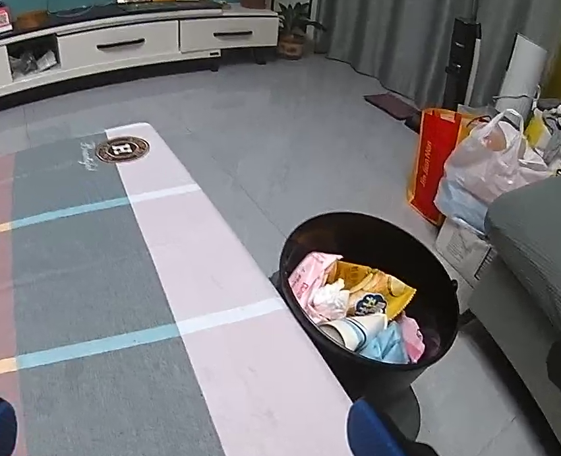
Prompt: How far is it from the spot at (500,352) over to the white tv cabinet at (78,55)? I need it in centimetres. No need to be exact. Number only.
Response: 201

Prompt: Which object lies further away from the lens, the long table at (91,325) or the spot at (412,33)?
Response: spot at (412,33)

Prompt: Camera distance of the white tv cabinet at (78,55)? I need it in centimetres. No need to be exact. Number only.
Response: 161

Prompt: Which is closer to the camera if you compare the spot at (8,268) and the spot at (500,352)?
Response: spot at (8,268)

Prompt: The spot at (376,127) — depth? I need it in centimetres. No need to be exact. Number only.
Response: 186

